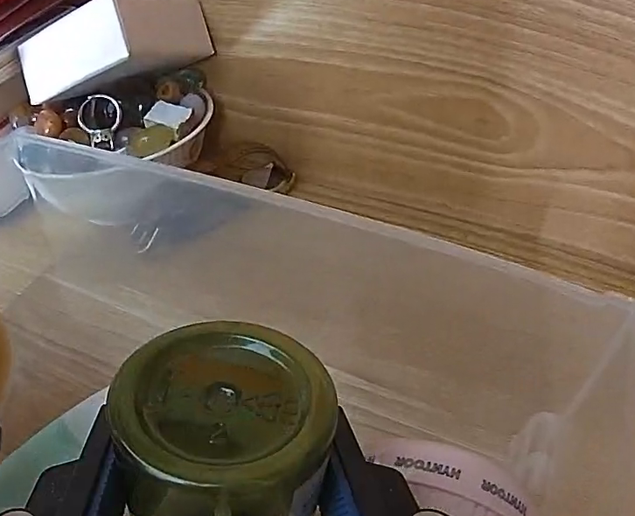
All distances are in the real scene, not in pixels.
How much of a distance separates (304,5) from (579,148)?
15.2cm

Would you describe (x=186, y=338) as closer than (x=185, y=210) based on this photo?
Yes

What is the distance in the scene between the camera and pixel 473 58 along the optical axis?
238mm

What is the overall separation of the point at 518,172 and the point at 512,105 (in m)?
0.036

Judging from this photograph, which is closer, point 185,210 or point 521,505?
point 521,505

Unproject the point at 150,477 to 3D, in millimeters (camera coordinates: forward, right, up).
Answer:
(79, -26, -35)

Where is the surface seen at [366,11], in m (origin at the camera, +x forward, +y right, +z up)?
(0.241, 0.027, 0.118)

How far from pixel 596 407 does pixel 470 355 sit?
1.89 inches

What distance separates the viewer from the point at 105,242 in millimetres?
242

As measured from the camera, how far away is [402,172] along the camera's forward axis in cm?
28.7

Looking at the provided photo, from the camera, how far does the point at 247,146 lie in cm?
30.5

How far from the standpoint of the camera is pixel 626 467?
4.00 inches

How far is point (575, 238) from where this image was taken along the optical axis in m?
0.274

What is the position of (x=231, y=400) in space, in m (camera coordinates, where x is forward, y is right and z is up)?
(0.092, -0.015, -0.025)

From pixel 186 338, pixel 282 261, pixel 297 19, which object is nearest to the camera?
pixel 186 338

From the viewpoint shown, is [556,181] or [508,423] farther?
[556,181]

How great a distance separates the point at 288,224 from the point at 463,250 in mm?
56

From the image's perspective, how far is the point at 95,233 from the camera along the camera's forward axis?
0.788ft

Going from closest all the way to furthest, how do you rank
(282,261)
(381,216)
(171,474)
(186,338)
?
(171,474) < (186,338) < (282,261) < (381,216)

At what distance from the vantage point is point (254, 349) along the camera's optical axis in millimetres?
102

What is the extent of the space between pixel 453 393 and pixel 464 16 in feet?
0.540

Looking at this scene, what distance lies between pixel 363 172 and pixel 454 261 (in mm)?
147

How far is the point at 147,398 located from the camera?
9.0 cm
